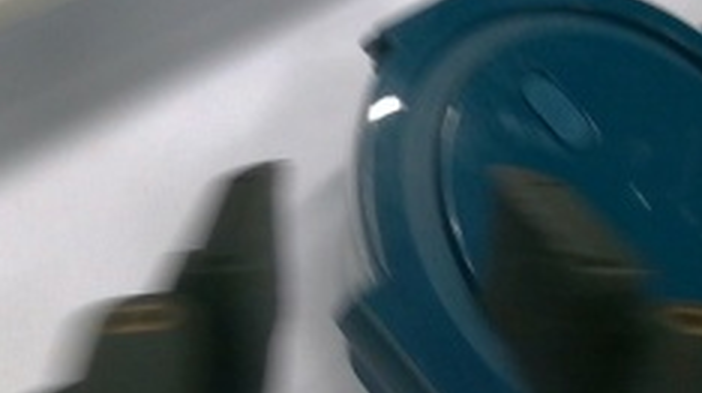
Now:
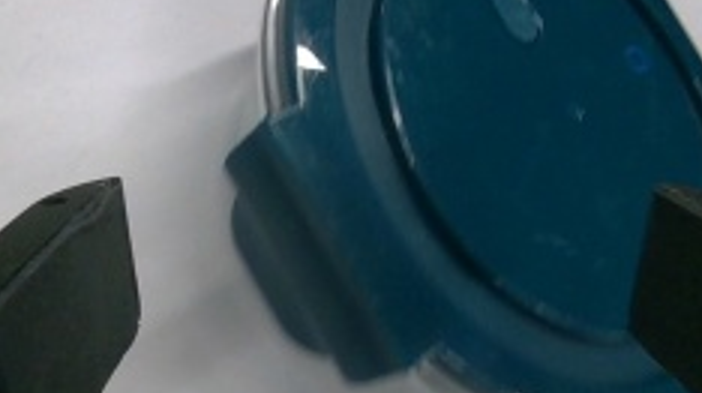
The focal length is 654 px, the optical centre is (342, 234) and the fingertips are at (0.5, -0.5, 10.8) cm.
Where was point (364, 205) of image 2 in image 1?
[450, 345]
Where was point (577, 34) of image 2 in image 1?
[631, 118]
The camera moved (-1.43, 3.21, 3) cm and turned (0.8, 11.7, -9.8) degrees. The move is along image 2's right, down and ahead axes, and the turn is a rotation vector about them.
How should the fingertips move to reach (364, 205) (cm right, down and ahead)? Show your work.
In image 1: (450, 345)
Lens distortion: small
With the camera's turn undone = (450, 345) rotated by (-0.8, -11.7, 9.8) degrees = (295, 359)
Disparity in y = 359 - 205 = 154 px
Pixels from centre = 359 - 234 = 125 px
Depth = (focal length · move down - pixels from centre · move ahead) / disparity = (654 · 3.21 - 125 · 3) / 154 = (2099.34 - 375) / 154 = 1724.34 / 154 = 11.2 cm
Right of the camera = (x - centre x) · depth / focal length = (364 - 342) · 11.2 / 654 = 0.4 cm
Down from the camera = (y - centre y) · depth / focal length = (205 - 234) · 11.2 / 654 = -0.5 cm
Offset = (right, down, depth) - fingertips = (0.4, -0.5, 11.2) - (0.5, -0.5, 10.8) = (-0.1, 0.0, 0.4) cm
Between the fingers? yes
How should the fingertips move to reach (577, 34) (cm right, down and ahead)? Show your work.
In image 1: (631, 118)
Lens distortion: small
With the camera's turn undone = (631, 118) rotated by (-0.8, -11.7, 9.8) degrees = (496, 171)
Disparity in y = 171 - 34 = 137 px
Pixels from centre = 171 - 234 = -63 px
Depth = (focal length · move down - pixels from centre · move ahead) / disparity = (654 · 3.21 - (-63) · 3) / 137 = (2099.34 - (-189)) / 137 = 2288.34 / 137 = 16.7 cm
Right of the camera = (x - centre x) · depth / focal length = (577 - 342) · 16.7 / 654 = 6.0 cm
Down from the camera = (y - centre y) · depth / focal length = (34 - 234) · 16.7 / 654 = -5.1 cm
Offset = (right, down, depth) - fingertips = (6.0, -5.1, 16.7) - (0.5, -0.5, 10.8) = (5.5, -4.6, 5.9) cm
Between the fingers? no
